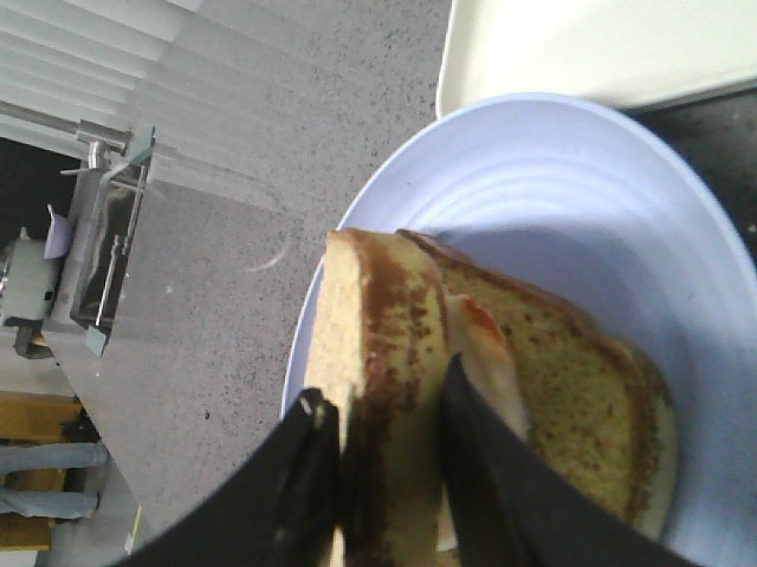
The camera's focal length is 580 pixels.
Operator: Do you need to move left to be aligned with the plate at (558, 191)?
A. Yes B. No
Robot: B
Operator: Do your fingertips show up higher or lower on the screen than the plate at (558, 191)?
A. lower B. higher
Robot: A
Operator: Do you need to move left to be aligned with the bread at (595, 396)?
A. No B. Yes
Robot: A
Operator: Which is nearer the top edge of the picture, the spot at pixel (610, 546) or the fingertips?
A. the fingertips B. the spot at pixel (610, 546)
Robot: A
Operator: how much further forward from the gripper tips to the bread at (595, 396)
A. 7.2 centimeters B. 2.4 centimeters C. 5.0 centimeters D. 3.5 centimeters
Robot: D
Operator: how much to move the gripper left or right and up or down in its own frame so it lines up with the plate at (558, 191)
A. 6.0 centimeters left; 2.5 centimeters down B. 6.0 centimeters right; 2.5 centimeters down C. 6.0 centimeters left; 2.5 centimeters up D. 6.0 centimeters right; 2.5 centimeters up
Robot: D
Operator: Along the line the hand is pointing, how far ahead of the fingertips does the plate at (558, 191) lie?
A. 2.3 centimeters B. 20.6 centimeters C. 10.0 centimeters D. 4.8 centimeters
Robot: C
